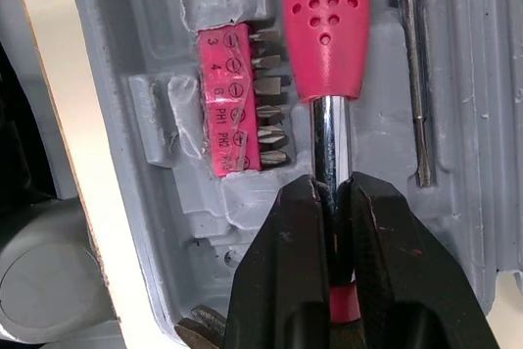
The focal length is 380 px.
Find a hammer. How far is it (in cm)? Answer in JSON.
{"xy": [320, 8], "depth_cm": 9.2}
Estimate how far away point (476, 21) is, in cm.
10.9
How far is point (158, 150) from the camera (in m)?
0.133
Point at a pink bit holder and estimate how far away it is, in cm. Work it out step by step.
Position in the image: (232, 121)
Edges: (222, 26), (236, 171)
Apparent size = √((236 - 222)² + (171 - 26)²) = 146 px
Actual size ≈ 4.6 cm
Distance from the camera = focal length × actual size / apparent size = 380 × 4.6 / 146 = 12.0 cm
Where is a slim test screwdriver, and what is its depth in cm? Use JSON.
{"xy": [414, 46], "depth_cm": 11.7}
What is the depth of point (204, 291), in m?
0.147
